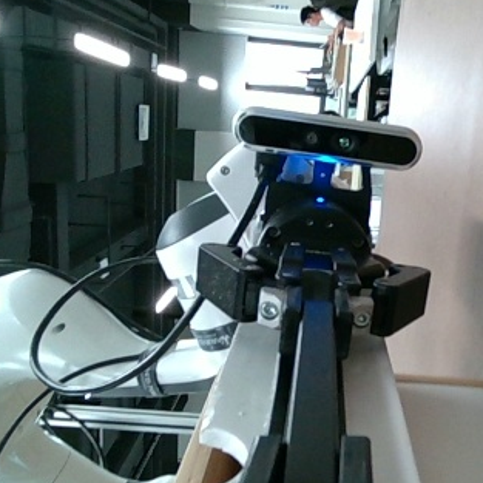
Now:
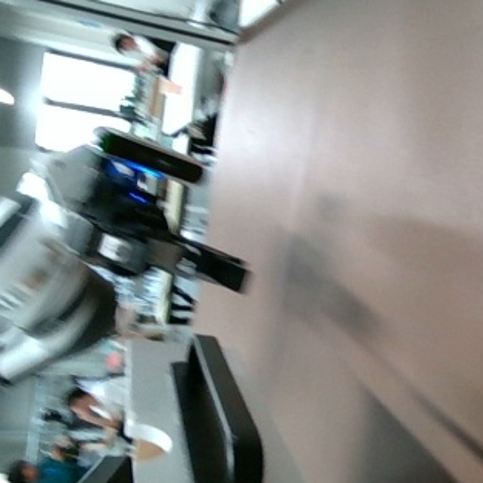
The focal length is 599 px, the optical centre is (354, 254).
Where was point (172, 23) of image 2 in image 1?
out of view
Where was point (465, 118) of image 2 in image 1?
out of view
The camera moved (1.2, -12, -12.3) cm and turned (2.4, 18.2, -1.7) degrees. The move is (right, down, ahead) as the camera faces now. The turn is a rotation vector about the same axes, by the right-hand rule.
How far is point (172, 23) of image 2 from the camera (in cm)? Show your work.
Match in image 1: out of view, so can't triangulate
Estimated depth ≈ 128.5 cm
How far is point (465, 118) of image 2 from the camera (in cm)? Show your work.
Match in image 1: out of view, so can't triangulate
Estimated depth ≈ 39.1 cm
